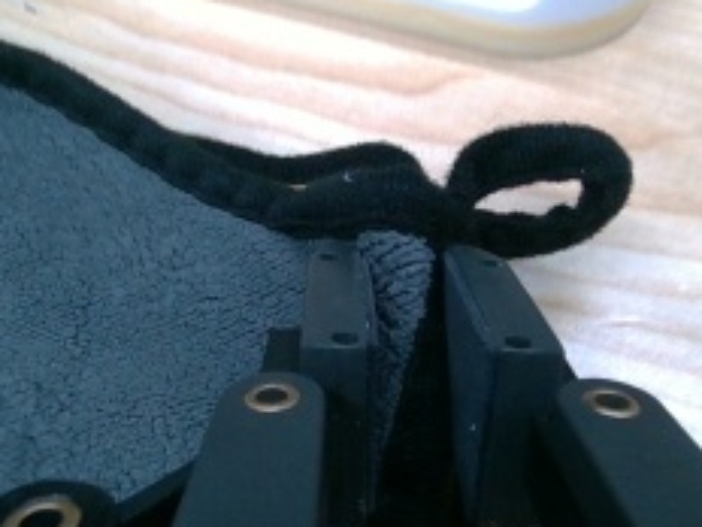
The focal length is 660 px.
Find which of the spot at <440, 398> and the spot at <25, 62> lies farther from the camera.

the spot at <25, 62>

Estimate the camera's range to the spot at <437, 162>. Give it in millimeters.

roughly 151 mm

Please tell me the depth of the spot at <307, 234> as seen from the camera. Give it in millimeters.

roughly 115 mm

What depth would a depth sensor at the camera report for the spot at <46, 125> in millimeters?

roughly 139 mm

Find the depth of the spot at <385, 437>. Give it in millimeters.

roughly 89 mm

Please report the distance between the lens and the spot at <261, 77>. Give it in millimeters.

roughly 174 mm

